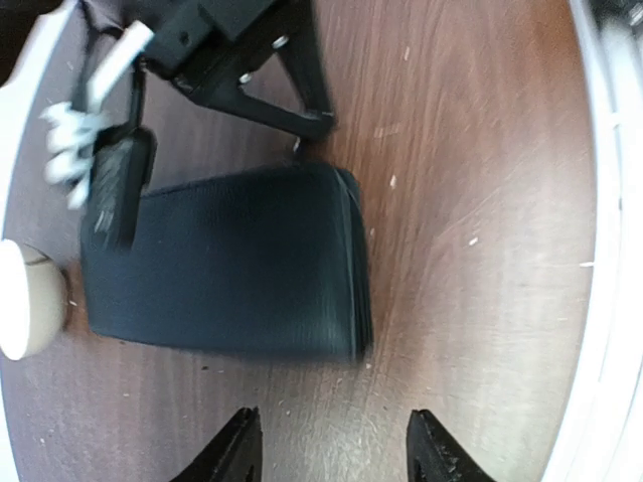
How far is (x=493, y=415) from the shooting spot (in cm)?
15.4

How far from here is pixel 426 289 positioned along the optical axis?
176 millimetres

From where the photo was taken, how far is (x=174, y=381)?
0.738ft

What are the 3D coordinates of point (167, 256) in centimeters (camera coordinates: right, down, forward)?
(-9.5, 0.9, 19.4)

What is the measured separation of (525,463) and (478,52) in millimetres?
254

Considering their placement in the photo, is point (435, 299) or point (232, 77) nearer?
point (232, 77)

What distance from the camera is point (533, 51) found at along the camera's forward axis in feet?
0.55

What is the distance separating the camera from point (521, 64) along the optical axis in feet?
0.55

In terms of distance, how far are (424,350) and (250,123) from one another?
186mm

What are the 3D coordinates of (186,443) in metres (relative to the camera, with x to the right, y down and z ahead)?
(-0.106, 0.156, 0.217)

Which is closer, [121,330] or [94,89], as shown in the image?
[94,89]

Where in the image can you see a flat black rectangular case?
(231,262)

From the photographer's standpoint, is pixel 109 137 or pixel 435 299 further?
pixel 435 299

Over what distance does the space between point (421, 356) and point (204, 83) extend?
16.9 centimetres

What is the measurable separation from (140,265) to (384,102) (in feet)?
0.62

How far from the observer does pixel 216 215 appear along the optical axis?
17.7 centimetres

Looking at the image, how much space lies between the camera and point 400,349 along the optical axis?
17.7cm

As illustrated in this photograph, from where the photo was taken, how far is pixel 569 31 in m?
0.16
